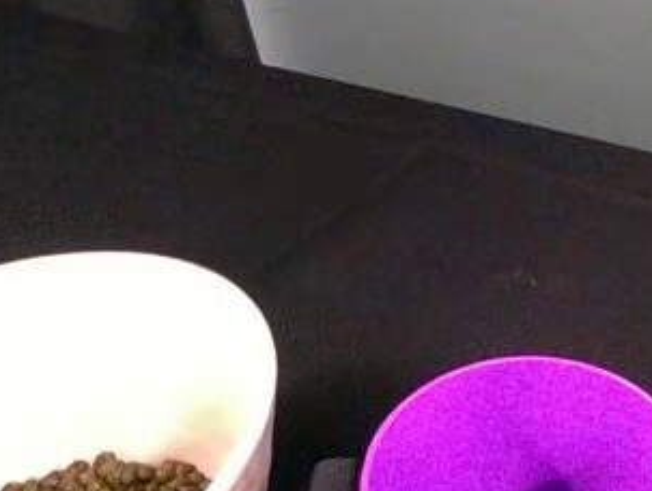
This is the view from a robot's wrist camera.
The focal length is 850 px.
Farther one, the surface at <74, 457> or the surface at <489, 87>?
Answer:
The surface at <489, 87>
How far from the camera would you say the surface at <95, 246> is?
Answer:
Approximately 16.6 inches
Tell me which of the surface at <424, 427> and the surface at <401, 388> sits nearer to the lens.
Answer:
The surface at <424, 427>
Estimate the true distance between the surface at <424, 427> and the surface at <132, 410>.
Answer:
Approximately 5.4 inches
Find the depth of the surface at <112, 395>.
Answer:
Approximately 10.7 inches
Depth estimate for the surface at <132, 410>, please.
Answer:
Approximately 10.7 inches
